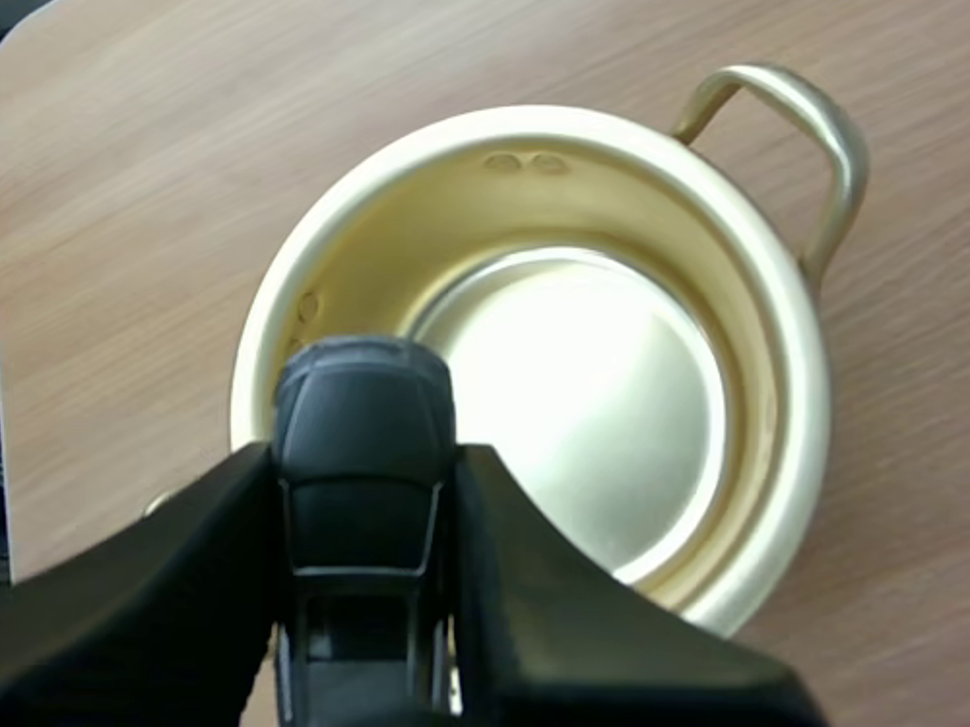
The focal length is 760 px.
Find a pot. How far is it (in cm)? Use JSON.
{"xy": [617, 311], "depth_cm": 26.8}
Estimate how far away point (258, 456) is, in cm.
11.0
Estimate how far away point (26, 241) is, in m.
0.38
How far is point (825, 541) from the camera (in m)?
0.23
